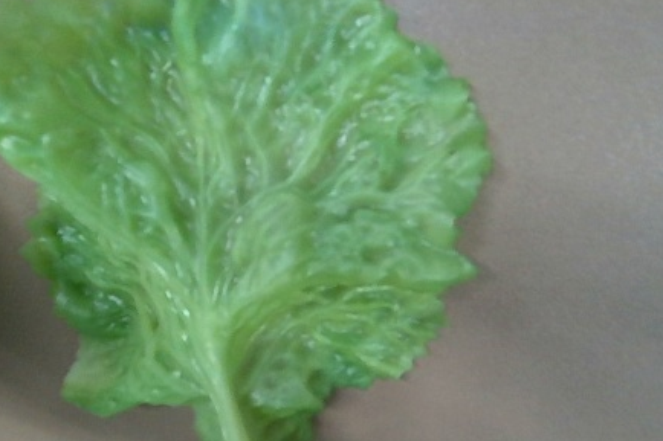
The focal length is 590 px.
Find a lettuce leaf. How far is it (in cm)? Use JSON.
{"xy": [234, 205], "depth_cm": 12.8}
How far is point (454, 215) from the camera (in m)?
0.129
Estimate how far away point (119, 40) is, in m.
0.128
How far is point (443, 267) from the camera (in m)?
0.132
